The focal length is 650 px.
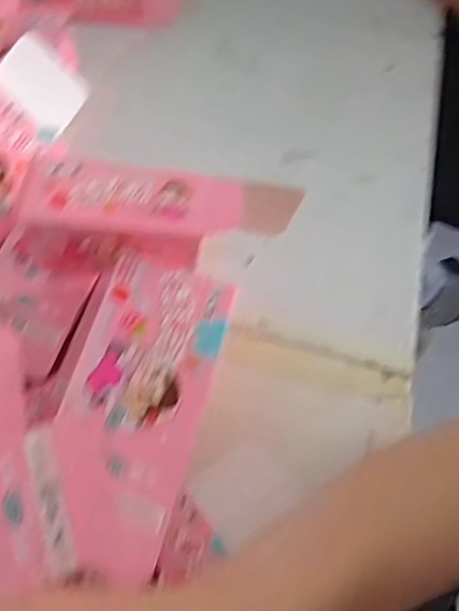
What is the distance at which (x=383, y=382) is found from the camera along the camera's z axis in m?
0.461

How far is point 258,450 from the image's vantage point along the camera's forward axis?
42.0 cm

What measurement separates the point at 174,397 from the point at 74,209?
118 millimetres

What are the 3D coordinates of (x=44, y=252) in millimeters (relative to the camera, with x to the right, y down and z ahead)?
(-121, -35, 409)

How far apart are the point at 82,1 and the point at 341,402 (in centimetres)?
42.5

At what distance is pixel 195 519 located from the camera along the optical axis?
0.361 metres

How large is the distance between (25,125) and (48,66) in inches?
2.89

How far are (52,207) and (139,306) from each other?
7.5cm

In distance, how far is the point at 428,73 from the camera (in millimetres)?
629

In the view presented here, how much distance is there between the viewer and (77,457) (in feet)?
1.046

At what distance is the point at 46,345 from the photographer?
0.394 meters

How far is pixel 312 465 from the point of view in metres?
0.420

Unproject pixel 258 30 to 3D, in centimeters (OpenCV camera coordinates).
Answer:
(2.6, -27.1, 63.0)

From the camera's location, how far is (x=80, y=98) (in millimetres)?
486

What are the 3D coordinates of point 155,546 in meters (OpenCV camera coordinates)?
(-0.036, 0.110, 0.307)

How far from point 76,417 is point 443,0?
575 millimetres

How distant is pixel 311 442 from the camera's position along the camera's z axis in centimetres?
43.0
